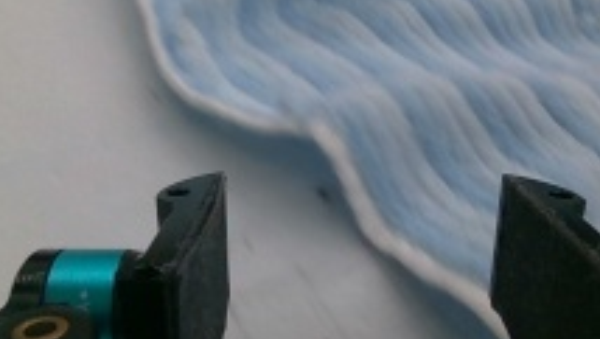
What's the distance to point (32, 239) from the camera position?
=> 5.4 in
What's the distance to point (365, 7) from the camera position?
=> 8.6 in
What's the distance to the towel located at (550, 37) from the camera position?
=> 9.1 in
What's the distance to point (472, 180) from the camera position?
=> 6.7 in
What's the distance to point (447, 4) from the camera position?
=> 8.7 in
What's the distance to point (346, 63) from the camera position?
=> 7.6 in
